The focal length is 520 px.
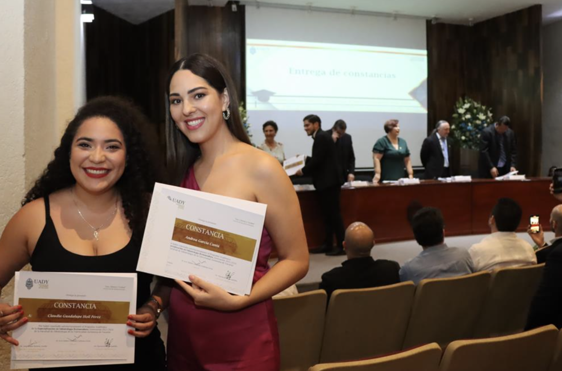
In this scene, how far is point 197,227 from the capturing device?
1.37m

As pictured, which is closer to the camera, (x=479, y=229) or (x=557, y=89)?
(x=479, y=229)

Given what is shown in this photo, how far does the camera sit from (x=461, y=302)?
2682 millimetres

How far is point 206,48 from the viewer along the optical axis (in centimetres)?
902

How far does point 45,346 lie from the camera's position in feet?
4.50

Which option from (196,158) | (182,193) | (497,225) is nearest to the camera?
(182,193)

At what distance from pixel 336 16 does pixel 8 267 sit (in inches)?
355

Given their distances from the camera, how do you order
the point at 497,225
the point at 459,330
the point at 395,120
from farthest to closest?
1. the point at 395,120
2. the point at 497,225
3. the point at 459,330

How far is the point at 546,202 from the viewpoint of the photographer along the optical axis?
739cm

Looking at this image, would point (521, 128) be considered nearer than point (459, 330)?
No

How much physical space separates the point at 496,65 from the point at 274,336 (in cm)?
1055

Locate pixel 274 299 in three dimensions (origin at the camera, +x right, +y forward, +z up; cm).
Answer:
(-3, 225, -50)

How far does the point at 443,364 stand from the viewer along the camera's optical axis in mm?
1605

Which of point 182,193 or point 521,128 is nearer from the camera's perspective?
point 182,193

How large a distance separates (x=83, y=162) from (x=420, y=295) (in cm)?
177

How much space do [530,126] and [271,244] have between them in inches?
384

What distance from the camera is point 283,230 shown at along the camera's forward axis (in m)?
1.49

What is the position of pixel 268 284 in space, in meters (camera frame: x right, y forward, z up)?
(-0.03, 1.45, -0.28)

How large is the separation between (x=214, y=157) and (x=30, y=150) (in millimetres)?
942

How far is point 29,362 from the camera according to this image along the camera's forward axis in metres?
1.38

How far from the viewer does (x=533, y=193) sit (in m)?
7.32

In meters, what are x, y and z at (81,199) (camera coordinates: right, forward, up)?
(-0.60, 1.54, -0.04)

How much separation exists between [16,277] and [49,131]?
135cm
